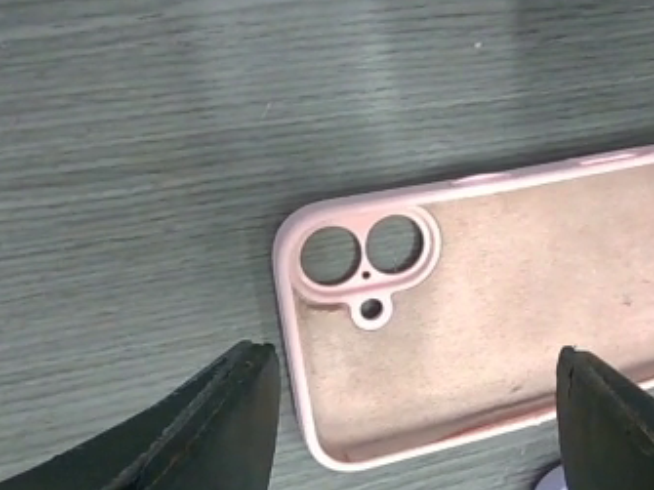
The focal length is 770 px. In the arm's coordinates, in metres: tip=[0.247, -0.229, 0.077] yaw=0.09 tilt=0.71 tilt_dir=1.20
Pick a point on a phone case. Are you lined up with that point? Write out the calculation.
Phone case: pixel (619, 256)
Spot straight below the gripper: (333, 285)
Gap right in the picture ~ 0.090 m
Gap up in the picture ~ 0.000 m
Picture right, in the arm's axes = (cos(yaw), sin(yaw)) = (cos(0.09), sin(0.09)) = (0.996, 0.090)
Picture up, in the arm's axes = (-sin(yaw), cos(yaw)) = (-0.090, 0.996)
Move = gap right * picture right + gap up * picture up = 0.090 * (0.996, 0.090) + 0.000 * (-0.090, 0.996) = (0.090, 0.008) m
Goal = tip + move = (0.247, -0.229) + (0.090, 0.008) = (0.337, -0.221) m
Distance to move = sqrt(0.090**2 + 0.008**2) = 0.090 m
Lined up (within 0.02 m)? 0.090 >= 0.02, so no
